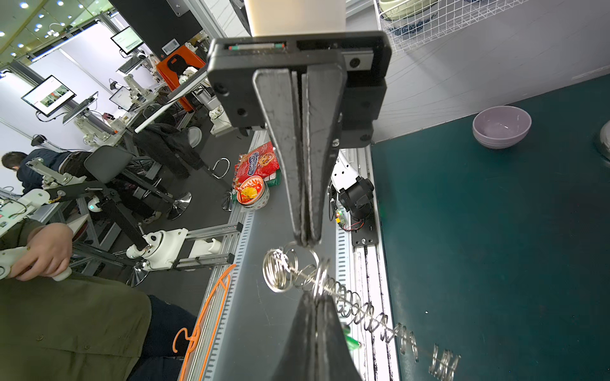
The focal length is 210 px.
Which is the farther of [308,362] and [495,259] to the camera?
[495,259]

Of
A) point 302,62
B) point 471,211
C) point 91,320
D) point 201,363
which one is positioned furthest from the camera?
point 91,320

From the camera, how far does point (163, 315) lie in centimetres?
88.4

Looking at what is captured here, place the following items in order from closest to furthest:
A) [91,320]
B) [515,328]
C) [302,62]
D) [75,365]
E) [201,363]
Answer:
[302,62] < [515,328] < [201,363] < [75,365] < [91,320]

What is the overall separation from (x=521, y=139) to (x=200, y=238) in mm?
1108

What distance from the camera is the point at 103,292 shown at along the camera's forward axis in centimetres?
76.5

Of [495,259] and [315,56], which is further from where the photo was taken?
[495,259]

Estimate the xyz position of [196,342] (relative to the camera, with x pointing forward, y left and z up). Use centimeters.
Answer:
(62.3, 34.2, -42.9)

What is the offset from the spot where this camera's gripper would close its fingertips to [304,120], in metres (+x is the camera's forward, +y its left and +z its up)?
(0.005, 0.005, 0.079)

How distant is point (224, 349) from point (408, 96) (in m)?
0.880

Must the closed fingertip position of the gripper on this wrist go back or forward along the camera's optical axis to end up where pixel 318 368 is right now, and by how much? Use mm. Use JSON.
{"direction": "back", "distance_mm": 32}

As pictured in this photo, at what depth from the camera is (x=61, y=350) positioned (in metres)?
0.617

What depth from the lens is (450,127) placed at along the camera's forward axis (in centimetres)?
70.1

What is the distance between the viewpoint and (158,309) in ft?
2.918

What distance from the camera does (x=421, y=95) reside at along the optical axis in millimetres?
685

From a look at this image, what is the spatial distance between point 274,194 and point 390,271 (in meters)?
0.503

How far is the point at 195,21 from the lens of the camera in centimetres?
66.6

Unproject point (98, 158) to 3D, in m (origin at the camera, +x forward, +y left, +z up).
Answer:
(2.107, 2.118, 0.243)

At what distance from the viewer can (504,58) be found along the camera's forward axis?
600 mm

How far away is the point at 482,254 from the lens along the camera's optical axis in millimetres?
469

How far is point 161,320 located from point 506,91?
1.456 m

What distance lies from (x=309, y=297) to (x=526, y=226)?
23.58 inches

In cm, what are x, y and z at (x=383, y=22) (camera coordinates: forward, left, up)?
(46.6, -15.3, 33.0)

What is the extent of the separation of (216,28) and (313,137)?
661 mm

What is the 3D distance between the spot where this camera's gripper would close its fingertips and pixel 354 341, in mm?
467

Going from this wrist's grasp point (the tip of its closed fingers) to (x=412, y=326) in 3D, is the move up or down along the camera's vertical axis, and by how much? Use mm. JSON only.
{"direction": "down", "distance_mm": 225}

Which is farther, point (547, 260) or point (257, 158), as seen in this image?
point (257, 158)
